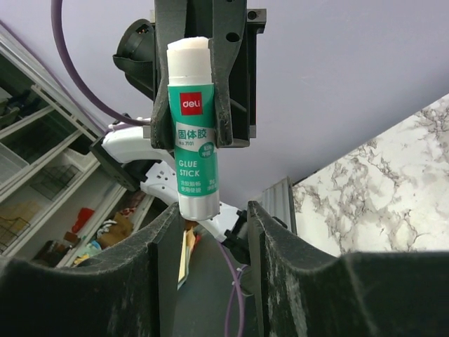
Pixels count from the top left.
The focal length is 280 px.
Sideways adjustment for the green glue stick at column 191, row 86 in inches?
left: 0.3 in

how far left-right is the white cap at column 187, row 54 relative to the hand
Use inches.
left: 0.3 in

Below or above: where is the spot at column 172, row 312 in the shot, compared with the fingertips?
below

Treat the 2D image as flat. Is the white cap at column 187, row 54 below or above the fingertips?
above

